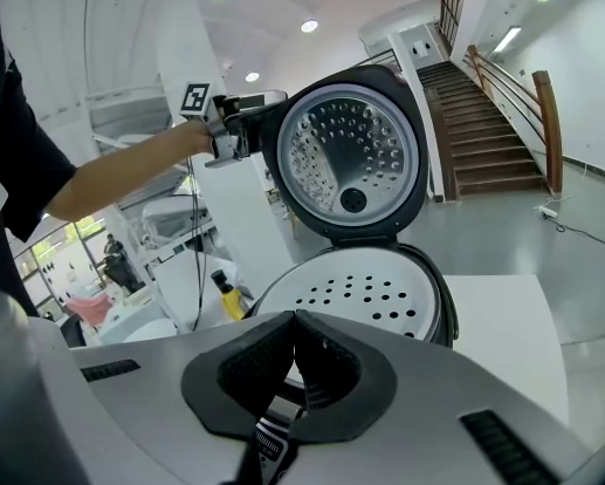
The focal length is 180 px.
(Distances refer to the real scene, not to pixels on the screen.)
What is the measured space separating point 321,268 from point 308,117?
0.26 meters

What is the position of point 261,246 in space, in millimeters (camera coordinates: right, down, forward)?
(-219, 24, 932)

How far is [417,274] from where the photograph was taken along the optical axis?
20.8 cm

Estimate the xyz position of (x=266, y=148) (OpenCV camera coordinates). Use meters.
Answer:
(-0.066, -0.172, 0.292)

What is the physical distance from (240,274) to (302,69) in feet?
24.08

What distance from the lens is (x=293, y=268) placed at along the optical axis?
0.32 metres

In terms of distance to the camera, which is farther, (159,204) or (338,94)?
(159,204)

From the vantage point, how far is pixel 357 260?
0.31m

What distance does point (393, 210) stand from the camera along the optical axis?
0.27m

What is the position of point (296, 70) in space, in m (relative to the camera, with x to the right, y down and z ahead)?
(-0.156, -6.195, 4.732)

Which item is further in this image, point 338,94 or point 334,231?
point 334,231

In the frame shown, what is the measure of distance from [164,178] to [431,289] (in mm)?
1447

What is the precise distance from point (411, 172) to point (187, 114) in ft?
1.22

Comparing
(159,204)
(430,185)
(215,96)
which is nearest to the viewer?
(215,96)

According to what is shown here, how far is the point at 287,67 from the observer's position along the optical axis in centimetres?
470.5

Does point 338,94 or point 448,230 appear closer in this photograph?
point 338,94

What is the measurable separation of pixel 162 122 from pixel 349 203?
152.8cm

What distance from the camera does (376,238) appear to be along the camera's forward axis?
1.014 feet

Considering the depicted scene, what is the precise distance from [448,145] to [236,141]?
2215 mm

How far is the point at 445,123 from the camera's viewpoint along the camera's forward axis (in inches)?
51.95

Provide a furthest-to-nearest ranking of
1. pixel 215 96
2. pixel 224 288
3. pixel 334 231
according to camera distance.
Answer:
pixel 224 288, pixel 334 231, pixel 215 96

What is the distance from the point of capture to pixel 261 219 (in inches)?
35.78

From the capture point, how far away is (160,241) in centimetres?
73.5
